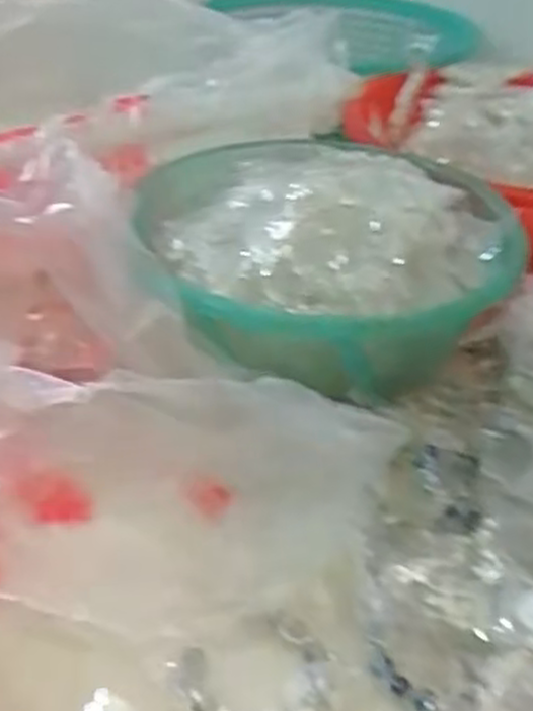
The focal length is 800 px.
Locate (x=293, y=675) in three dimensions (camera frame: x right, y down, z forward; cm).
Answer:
(1.1, 13.2, 33.2)

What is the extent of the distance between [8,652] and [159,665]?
6.8cm

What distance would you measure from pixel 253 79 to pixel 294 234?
7.00 inches

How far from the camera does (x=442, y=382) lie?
0.490 m

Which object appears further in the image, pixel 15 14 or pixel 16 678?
pixel 15 14

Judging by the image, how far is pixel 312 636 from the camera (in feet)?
1.143

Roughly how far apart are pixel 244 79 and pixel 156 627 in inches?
14.45

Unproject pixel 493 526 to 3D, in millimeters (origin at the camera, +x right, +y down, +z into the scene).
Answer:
(108, 81, 375)

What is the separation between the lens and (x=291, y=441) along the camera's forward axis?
37.7cm

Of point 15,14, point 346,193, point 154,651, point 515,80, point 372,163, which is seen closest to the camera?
point 154,651

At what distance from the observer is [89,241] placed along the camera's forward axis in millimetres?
395

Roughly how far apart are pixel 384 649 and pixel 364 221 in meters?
0.213

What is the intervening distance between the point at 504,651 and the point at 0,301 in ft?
1.291

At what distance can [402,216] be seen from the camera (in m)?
0.429

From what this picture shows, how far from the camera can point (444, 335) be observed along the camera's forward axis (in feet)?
1.431

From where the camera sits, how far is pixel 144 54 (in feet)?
2.045

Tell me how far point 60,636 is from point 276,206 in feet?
0.781

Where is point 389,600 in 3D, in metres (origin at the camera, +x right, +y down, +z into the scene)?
(0.054, 0.107, 0.348)

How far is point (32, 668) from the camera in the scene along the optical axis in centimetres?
34.4

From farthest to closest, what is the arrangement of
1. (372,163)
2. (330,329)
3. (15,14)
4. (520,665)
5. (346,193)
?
(15,14) > (372,163) > (346,193) > (330,329) > (520,665)

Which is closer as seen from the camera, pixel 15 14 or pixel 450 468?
pixel 450 468

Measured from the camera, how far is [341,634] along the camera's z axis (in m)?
0.348

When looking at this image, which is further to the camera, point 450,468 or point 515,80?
point 515,80
